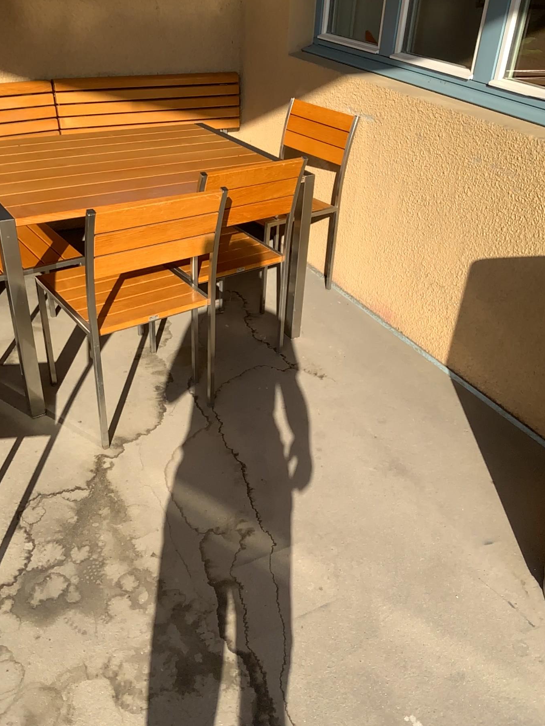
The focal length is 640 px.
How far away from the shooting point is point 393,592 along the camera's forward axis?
1.78 metres

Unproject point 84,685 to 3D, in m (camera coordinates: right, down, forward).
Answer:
(-0.44, 0.75, 1.50)

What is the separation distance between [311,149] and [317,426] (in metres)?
1.50

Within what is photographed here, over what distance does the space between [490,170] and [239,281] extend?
137cm

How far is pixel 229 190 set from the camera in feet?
7.09

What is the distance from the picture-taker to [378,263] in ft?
10.0

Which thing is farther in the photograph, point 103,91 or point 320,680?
point 103,91

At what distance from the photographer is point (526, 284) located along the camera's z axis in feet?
7.52

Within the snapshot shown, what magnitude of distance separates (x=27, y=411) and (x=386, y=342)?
1558mm

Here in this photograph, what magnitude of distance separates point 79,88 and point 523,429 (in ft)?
9.07

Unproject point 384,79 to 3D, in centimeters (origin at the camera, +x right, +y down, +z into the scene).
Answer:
(48, -123, 278)

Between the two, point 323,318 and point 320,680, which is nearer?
point 320,680

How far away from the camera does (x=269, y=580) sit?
1788 mm

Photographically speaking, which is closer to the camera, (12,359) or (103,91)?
(12,359)

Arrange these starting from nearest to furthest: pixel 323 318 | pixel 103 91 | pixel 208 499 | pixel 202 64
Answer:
1. pixel 208 499
2. pixel 323 318
3. pixel 103 91
4. pixel 202 64

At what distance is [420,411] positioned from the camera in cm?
251

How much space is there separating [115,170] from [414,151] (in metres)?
1.21

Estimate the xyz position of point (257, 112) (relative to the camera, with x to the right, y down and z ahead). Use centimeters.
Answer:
(-9, -143, 368)

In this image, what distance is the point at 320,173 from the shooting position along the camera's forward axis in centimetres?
327

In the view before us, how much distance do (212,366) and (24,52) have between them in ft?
6.36

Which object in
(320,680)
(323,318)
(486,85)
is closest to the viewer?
(320,680)

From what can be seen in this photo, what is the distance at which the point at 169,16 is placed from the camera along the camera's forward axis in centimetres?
352

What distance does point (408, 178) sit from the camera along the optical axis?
8.95 ft
